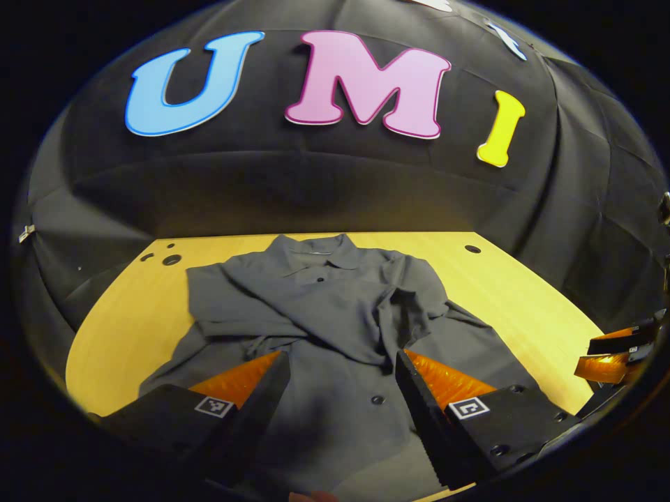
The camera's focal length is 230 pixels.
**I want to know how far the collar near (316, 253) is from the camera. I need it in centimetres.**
That's 49.9 centimetres.

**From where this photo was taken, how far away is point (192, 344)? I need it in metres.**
0.222 metres, roughly.

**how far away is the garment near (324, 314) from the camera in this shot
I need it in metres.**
The camera is 0.275 metres from the garment near (324, 314).

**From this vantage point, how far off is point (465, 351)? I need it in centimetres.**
Around 23.8 centimetres.

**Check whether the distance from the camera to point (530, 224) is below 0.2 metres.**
no

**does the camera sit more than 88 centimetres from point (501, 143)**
no

